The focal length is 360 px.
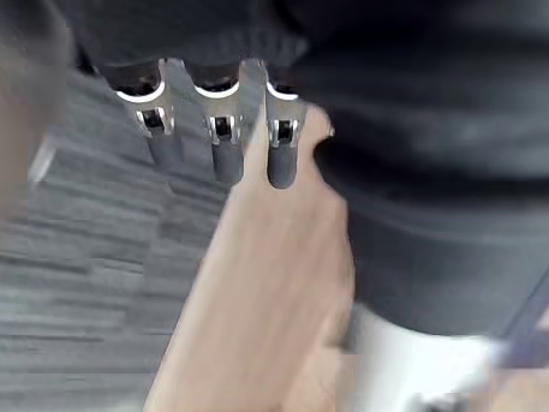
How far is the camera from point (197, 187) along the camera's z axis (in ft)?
2.32

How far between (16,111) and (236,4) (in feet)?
0.49

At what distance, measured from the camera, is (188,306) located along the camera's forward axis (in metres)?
0.74

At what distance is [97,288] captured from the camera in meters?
0.67

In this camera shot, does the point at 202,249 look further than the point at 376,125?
Yes

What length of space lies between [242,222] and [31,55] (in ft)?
1.79

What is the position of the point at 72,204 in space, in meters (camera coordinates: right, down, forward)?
(-0.332, -0.001, 0.604)

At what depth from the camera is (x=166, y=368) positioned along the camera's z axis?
0.76 metres

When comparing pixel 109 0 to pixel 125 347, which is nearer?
pixel 109 0

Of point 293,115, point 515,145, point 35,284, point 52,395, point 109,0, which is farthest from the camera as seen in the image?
point 52,395

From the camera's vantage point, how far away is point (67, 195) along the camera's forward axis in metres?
0.60

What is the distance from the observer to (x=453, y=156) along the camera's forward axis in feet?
0.12

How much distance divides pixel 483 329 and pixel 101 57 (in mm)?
87

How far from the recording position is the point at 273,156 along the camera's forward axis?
0.479 ft

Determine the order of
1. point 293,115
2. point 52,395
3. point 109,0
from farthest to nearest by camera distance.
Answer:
point 52,395, point 293,115, point 109,0

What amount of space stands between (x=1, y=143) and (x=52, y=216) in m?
0.50

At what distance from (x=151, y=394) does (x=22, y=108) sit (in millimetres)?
783

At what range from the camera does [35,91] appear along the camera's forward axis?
176 mm

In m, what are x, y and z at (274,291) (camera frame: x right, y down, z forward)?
(0.001, 0.190, 0.798)

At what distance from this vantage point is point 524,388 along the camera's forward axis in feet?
1.77

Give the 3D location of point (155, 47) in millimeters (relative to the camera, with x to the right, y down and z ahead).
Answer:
(-23, -31, 75)

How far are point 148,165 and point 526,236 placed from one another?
26.04 inches
